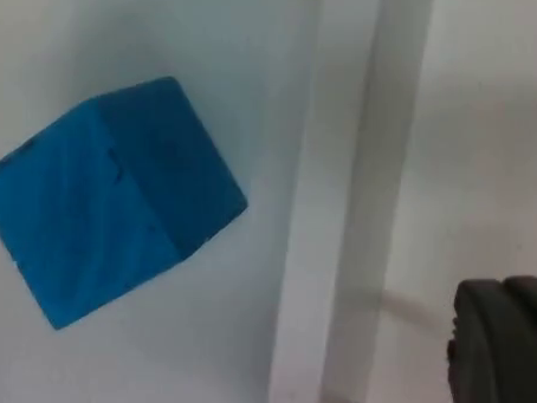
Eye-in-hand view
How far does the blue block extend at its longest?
about 7.2 cm
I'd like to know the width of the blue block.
about 4.9 cm
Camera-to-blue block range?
about 19.2 cm
